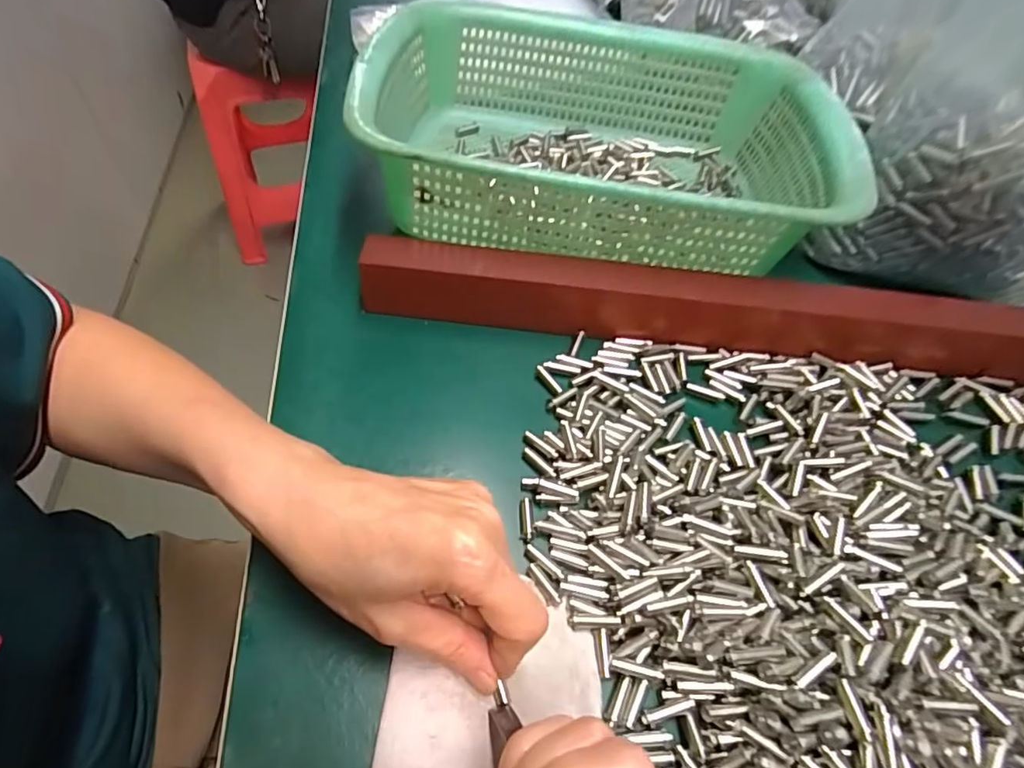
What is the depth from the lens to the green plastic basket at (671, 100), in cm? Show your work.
Edges: (343, 106), (873, 170)
Actual size across the line of sight: about 35.7 cm
Size in pixels = sqrt((873 - 343)^2 + (170 - 106)^2) = 534 px
Focal length: about 530 px
Distance = focal length * actual size / size in pixels = 530 * 35.7 / 534 = 35.4 cm
